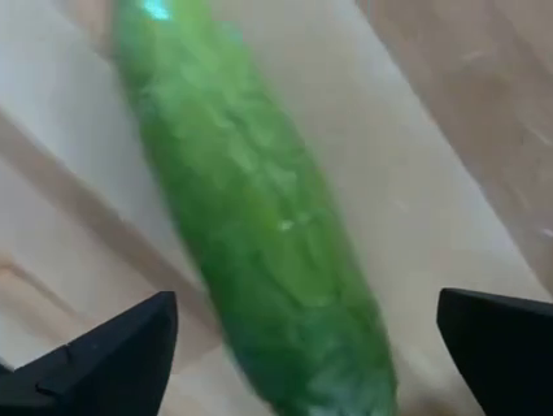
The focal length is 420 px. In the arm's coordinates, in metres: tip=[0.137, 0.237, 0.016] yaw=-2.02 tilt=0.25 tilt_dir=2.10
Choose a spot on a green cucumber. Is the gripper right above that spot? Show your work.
Green cucumber: at (252, 234)
Where the gripper would land: (312, 307)
Offset right in the picture ≈ -0.016 m
Offset up in the picture ≈ 0.021 m
Picture right, in the arm's axes = (cos(yaw), sin(yaw)) = (cos(-2.02), sin(-2.02)) = (-0.434, -0.901)
Picture up, in the arm's axes = (-sin(yaw), cos(yaw)) = (0.901, -0.434)
Move = offset right × picture right + offset up × picture up = -0.016 × (-0.434, -0.901) + 0.021 × (0.901, -0.434) = (0.026, 0.005) m
New position = tip + move = (0.137, 0.237) + (0.026, 0.005) = (0.163, 0.242) m
Length of the move = √(0.026² + 0.005²) = 0.026 m
Lined up (within 0.02 m)? 0.026 ≥ 0.02, so no
